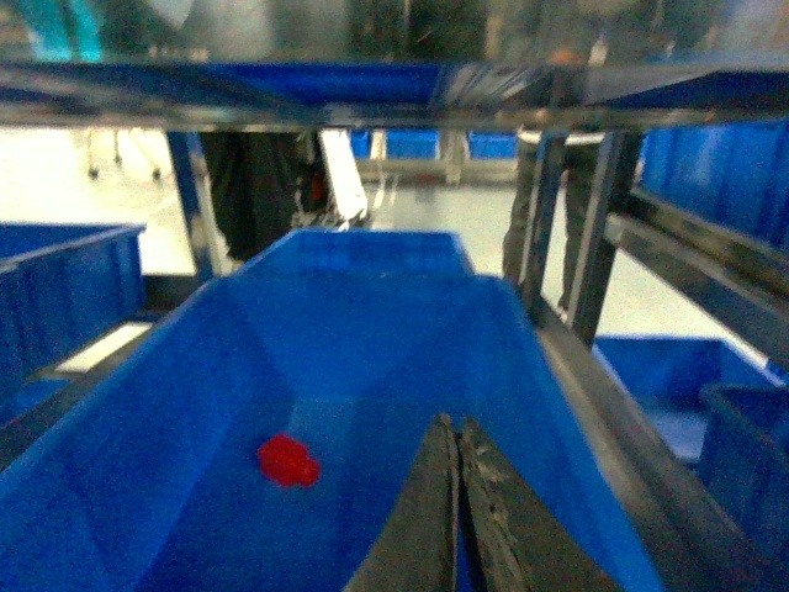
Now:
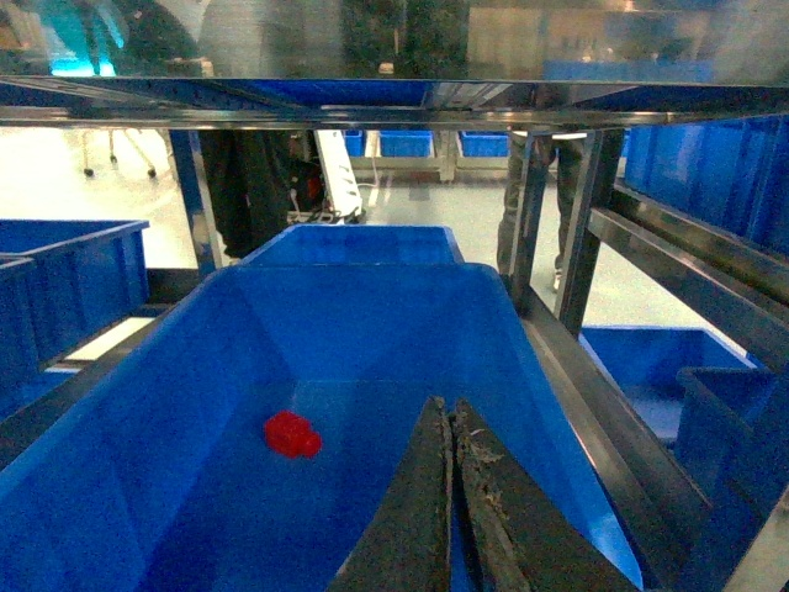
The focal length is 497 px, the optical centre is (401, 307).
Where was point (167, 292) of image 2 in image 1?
[163, 299]
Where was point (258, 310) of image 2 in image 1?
[254, 323]
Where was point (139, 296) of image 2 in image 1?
[136, 302]
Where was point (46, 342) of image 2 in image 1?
[35, 351]
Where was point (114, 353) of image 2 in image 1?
[104, 365]
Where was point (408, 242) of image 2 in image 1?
[414, 247]
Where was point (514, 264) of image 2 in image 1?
[525, 271]
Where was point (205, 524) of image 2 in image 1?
[190, 564]
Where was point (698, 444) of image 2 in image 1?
[724, 467]
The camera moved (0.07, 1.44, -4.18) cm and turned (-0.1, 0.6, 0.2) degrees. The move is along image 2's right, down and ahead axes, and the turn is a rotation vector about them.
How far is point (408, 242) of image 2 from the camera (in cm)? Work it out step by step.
In image 1: (414, 247)
Lens distortion: small
With the camera's turn undone = (414, 247) rotated by (0.1, -0.6, -0.2) degrees = (409, 246)
Shift in y = 246 - 242 = 4 px, too small to triangulate
Estimated depth ≈ 105.3 cm
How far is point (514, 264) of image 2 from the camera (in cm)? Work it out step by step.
In image 1: (525, 271)
Lens distortion: small
With the camera's turn undone = (525, 271) rotated by (0.1, -0.6, -0.2) degrees = (519, 270)
Shift in y = 270 - 264 = 6 px, too small to triangulate
Estimated depth ≈ 99.2 cm
